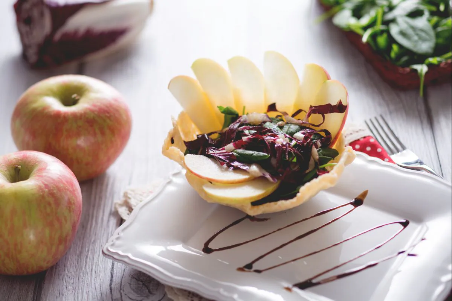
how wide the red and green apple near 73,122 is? approx. 83 mm
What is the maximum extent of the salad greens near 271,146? approx. 97 mm
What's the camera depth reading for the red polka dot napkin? approx. 487 mm
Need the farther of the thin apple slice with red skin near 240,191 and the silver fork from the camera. the silver fork
